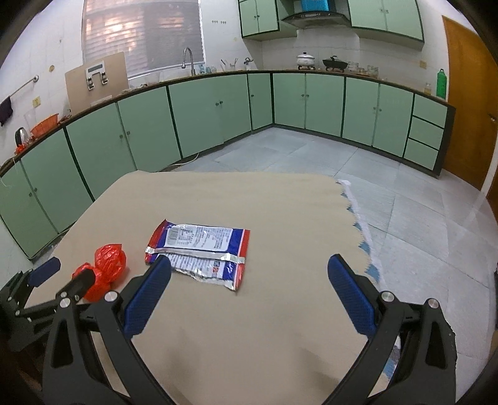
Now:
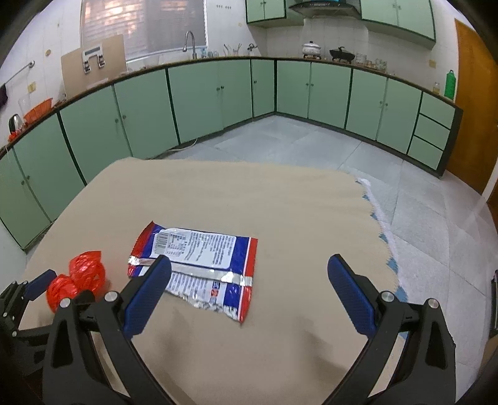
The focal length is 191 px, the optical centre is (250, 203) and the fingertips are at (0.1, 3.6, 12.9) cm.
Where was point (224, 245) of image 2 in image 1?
[223, 235]
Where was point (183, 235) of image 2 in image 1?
[191, 229]
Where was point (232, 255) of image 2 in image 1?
[230, 242]
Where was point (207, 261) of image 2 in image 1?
[209, 247]
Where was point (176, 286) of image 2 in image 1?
[185, 266]
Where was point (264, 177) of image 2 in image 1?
[254, 183]
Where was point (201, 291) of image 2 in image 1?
[205, 269]
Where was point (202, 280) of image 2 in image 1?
[205, 260]
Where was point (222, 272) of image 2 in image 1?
[221, 253]
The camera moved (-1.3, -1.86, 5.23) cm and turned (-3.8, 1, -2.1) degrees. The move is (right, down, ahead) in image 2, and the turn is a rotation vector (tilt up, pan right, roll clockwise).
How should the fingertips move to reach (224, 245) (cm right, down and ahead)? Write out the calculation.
In image 1: (223, 235)
Lens distortion: small
Without the rotation = (223, 235) rotated by (3.8, -1, 2.1) degrees = (219, 221)
Parallax in y = 221 - 245 = -24 px
Pixels from centre = 221 - 203 = 18 px
Depth = (focal length × move down - pixels from centre × move ahead) / parallax = (191 × (-1.86) - 18 × 5.23) / (-24) = (-355.26 - 94.14) / (-24) = -449.4 / (-24) = 18.7 cm
Right of the camera = (x - centre x) × depth / focal length = (224 - 250) × 18.7 / 191 = -2.5 cm
Down from the camera = (y - centre y) × depth / focal length = (245 - 203) × 18.7 / 191 = 4.1 cm
From the fingertips = (right, down, depth) - fingertips = (-2.5, 4.1, 18.7) - (0.1, 3.6, 12.9) = (-2.6, 0.5, 5.8) cm
Between the fingers? no
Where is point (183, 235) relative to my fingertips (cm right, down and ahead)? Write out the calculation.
In image 1: (191, 229)
Lens distortion: small
Without the rotation = (191, 229) rotated by (3.8, -1, 2.1) degrees = (187, 214)
Parallax in y = 214 - 235 = -21 px
Pixels from centre = 214 - 203 = 11 px
Depth = (focal length × move down - pixels from centre × move ahead) / parallax = (191 × (-1.86) - 11 × 5.23) / (-21) = (-355.26 - 57.53) / (-21) = -412.79 / (-21) = 19.7 cm
Right of the camera ≈ -7.2 cm
Down from the camera ≈ 3.5 cm
From the fingertips = (right, down, depth) - fingertips = (-7.2, 3.5, 19.7) - (0.1, 3.6, 12.9) = (-7.3, -0.1, 6.8) cm
Between the fingers? no
